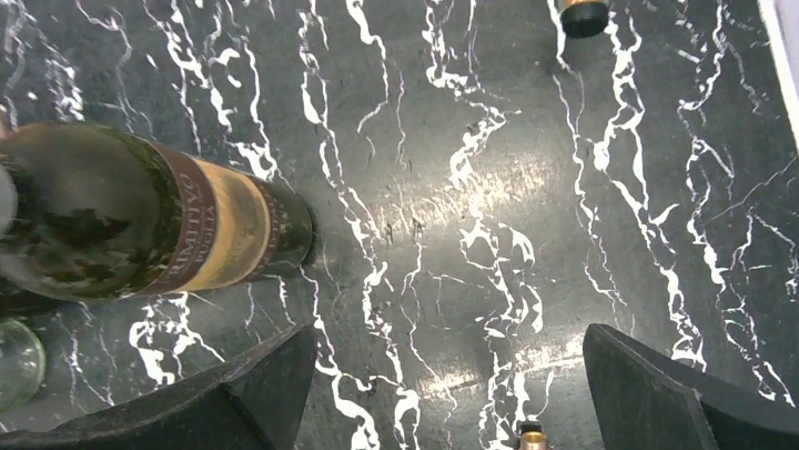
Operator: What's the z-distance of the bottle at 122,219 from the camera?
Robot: 18.0 cm, roughly.
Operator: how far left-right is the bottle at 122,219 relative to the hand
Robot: Around 12.3 cm to the left.
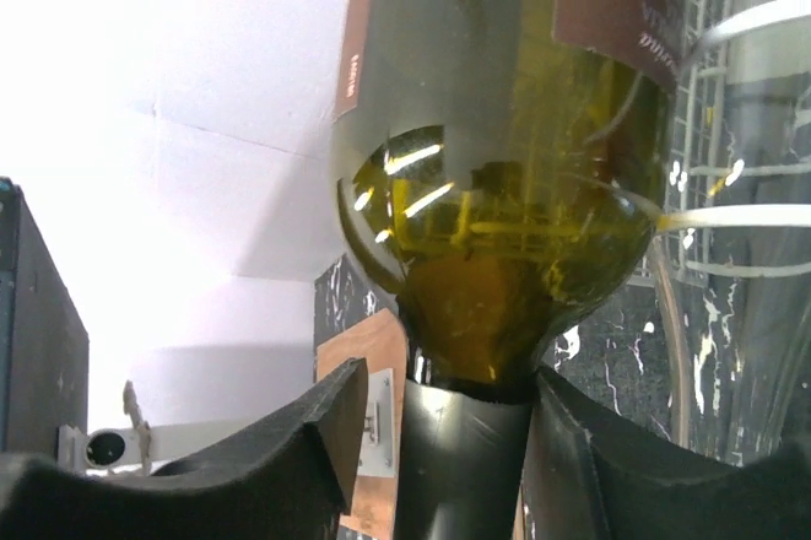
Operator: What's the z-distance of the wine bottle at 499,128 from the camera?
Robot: 8.9 cm, roughly.
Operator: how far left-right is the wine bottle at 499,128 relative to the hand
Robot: Around 1.0 cm to the right.
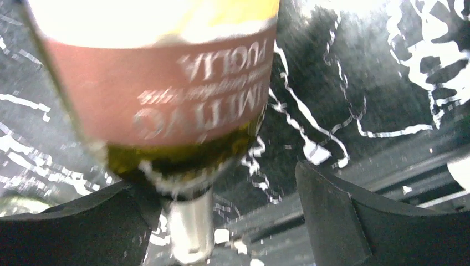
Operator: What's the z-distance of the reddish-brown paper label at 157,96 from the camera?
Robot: 7.1 cm, roughly.
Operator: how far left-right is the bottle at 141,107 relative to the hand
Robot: Around 2.7 cm to the left.
